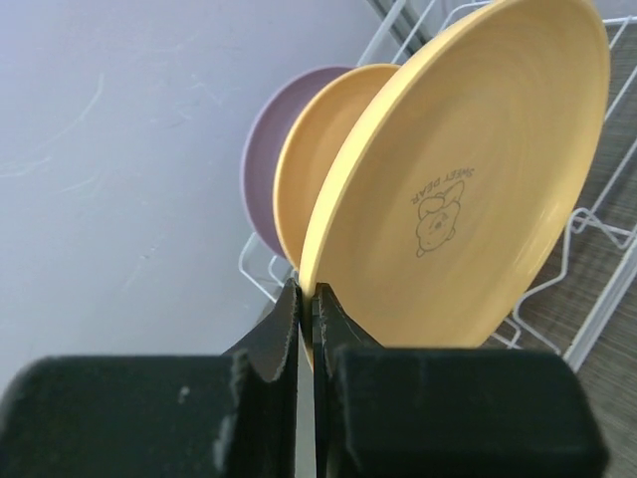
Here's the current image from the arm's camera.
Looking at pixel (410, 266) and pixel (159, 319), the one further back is pixel (159, 319).
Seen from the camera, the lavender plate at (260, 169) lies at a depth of 0.339 m.
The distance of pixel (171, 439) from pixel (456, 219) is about 0.165 m.
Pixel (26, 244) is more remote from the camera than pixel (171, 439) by 0.355 m.
